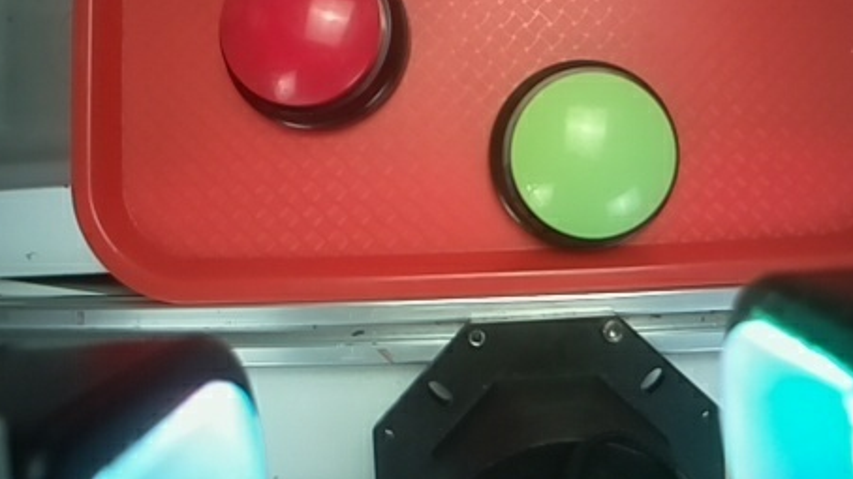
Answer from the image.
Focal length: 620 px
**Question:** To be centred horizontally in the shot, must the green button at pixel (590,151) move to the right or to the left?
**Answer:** left

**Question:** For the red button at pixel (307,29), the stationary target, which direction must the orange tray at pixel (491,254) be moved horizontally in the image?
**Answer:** left

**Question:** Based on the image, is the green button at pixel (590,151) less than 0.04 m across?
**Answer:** no

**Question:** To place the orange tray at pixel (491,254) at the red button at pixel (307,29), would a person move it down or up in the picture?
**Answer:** up

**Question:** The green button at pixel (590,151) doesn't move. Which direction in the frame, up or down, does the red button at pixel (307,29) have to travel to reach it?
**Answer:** down

